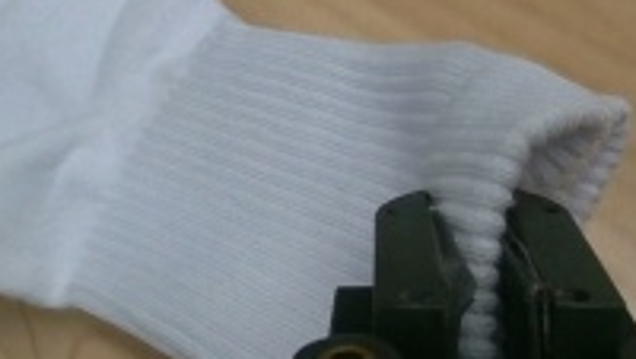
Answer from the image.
Query: How far does the camera sit from pixel column 634, row 182? Round it.
Result: 15 centimeters
Query: Identify whichever of pixel column 386, row 173 and pixel column 4, row 217 lies farther from the camera.
Result: pixel column 4, row 217
Query: distance camera pixel column 227, row 306
Round it.
Result: 14 centimeters
Query: Pixel column 236, row 293 is how far from the camera? Round it.
Result: 14 centimeters
Query: distance from camera to pixel column 341, row 236? Round it.
Result: 14 centimeters
Query: What distance is pixel column 259, row 258 from the camera at? Round it.
Result: 15 centimeters
